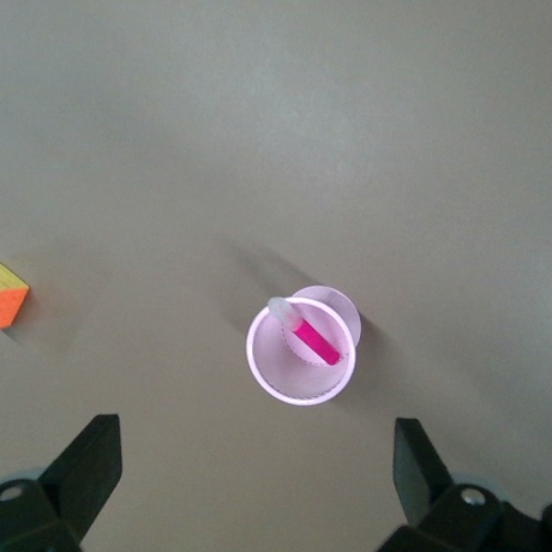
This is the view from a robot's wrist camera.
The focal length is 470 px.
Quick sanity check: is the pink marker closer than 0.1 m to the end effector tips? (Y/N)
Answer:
N.
